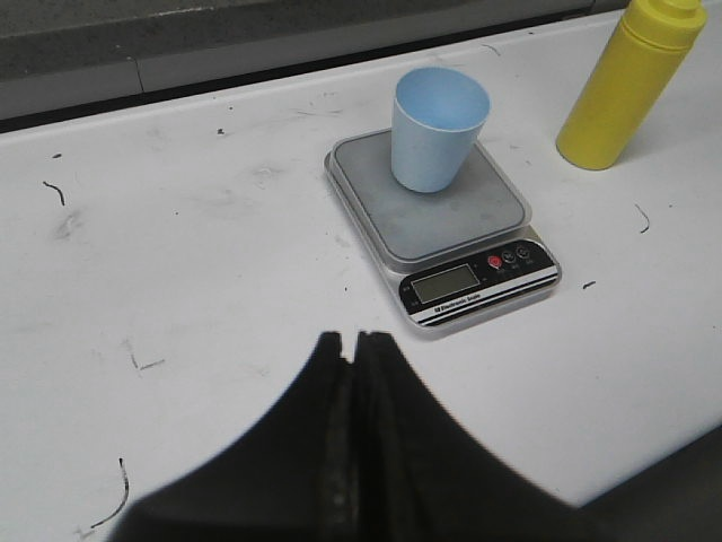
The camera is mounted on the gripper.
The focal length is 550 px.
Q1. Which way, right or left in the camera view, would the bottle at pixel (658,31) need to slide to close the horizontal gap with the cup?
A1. left

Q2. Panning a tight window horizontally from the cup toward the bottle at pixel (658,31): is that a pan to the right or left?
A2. right

